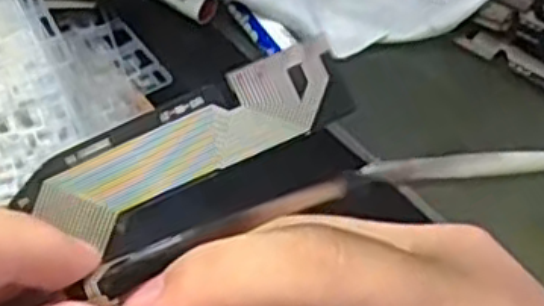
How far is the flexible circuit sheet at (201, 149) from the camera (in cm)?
21.9
